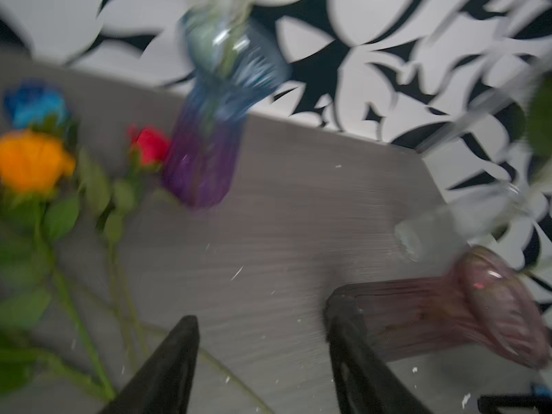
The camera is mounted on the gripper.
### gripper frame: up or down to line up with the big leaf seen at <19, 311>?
down

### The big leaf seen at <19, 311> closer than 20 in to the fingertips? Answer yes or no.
yes

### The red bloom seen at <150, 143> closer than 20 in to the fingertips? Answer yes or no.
yes

